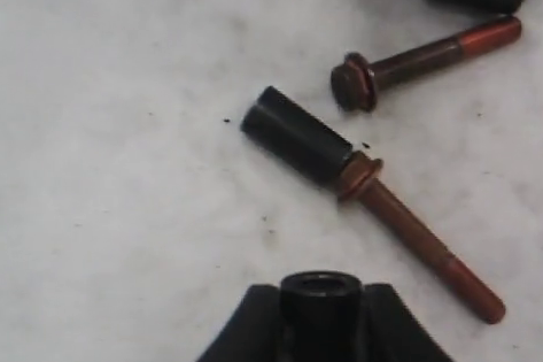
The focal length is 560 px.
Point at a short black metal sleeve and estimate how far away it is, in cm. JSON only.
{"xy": [277, 123], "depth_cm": 17.7}
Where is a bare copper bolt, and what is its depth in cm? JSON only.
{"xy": [358, 81], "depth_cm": 18.4}
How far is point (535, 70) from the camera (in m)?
0.214
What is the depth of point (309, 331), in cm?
10.6
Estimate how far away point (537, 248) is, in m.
0.205
